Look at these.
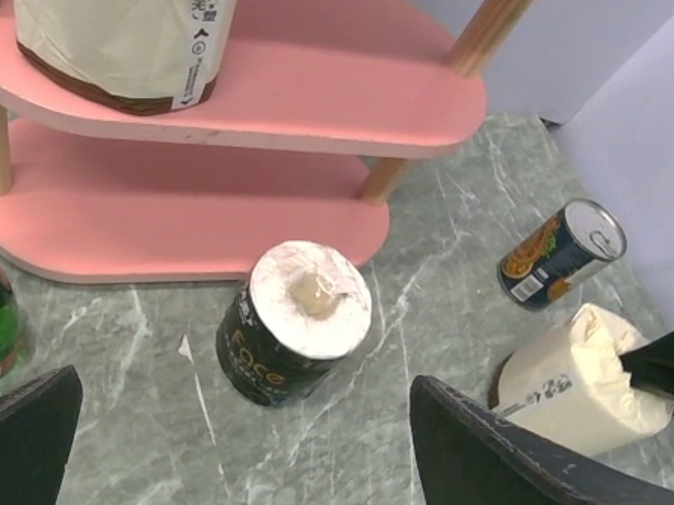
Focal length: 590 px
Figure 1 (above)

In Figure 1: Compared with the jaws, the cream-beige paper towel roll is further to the right in the image.
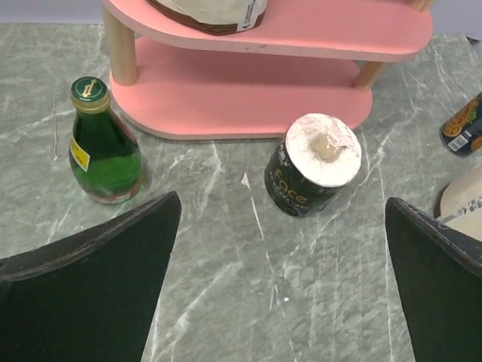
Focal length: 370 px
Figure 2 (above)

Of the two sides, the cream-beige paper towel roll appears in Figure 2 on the right.
